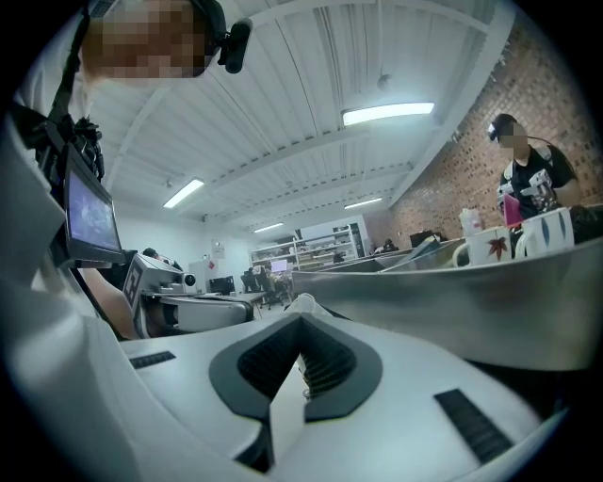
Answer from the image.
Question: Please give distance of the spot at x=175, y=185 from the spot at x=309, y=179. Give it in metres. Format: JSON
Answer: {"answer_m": 2.66}

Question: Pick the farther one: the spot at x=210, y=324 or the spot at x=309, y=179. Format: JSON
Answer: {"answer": "spot at x=309, y=179"}

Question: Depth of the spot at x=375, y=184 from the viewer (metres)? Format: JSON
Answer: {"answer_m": 3.19}

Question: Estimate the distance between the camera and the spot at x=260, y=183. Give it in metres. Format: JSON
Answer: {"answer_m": 2.69}

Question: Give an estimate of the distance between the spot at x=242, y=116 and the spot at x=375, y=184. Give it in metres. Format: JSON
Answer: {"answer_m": 3.18}

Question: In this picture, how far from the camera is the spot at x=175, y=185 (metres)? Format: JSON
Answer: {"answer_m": 2.06}

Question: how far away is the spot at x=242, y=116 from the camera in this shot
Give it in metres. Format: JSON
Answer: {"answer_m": 1.27}

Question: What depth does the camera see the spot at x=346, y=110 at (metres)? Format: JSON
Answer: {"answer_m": 1.09}

